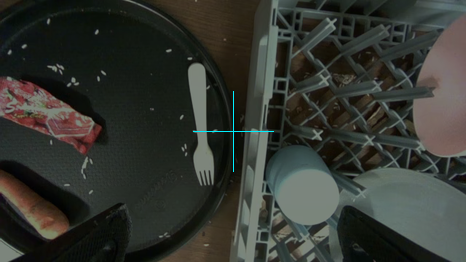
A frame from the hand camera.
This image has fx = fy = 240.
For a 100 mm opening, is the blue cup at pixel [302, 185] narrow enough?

yes

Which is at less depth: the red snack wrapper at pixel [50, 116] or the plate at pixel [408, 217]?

plate

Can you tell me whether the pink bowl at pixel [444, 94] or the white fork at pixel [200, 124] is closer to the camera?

pink bowl

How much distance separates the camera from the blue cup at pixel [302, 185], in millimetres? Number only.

220

